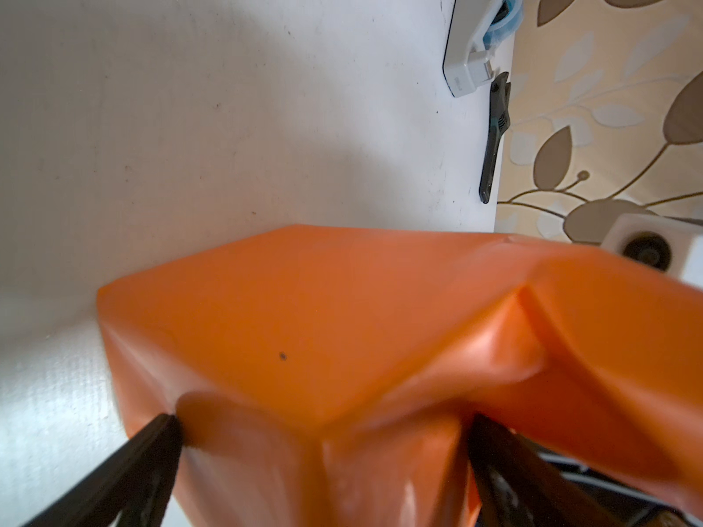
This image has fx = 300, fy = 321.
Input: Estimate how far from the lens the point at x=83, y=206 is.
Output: 10.7 centimetres
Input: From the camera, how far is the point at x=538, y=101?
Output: 61.3 centimetres
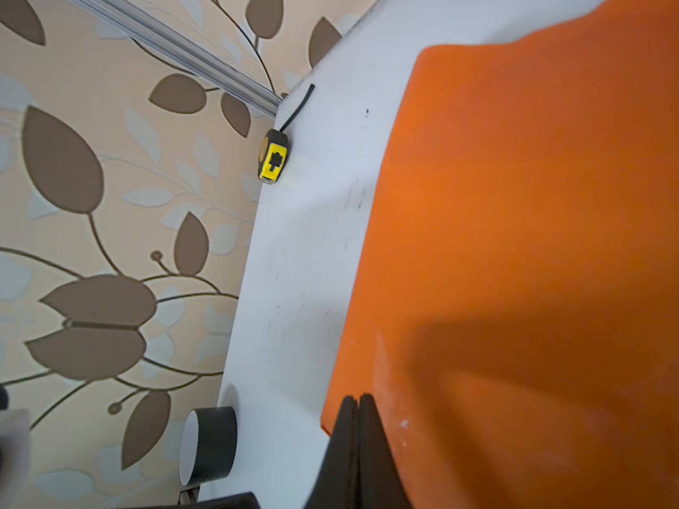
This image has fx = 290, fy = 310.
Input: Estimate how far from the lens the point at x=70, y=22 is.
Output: 47.6 centimetres
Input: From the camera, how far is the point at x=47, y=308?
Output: 44.8 centimetres
